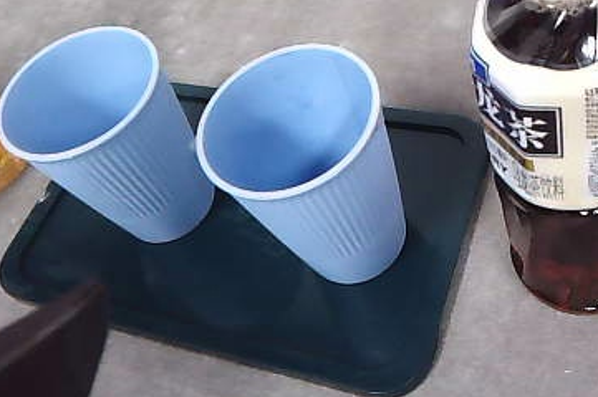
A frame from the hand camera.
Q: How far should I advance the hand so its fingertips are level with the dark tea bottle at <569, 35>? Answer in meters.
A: 0.109 meters
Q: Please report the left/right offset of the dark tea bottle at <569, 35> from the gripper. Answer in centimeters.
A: 5.9 centimeters to the right
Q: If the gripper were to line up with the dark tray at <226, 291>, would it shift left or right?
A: Left
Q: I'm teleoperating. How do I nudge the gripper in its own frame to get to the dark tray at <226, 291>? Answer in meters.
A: 0.075 meters to the left / 0.156 meters down / 0.235 meters forward
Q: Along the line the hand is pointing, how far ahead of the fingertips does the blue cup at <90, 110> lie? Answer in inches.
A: 11.0 inches
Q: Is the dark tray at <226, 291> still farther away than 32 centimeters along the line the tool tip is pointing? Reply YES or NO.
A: NO
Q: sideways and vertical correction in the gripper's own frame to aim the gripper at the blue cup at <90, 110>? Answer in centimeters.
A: 15.1 centimeters to the left / 6.9 centimeters down
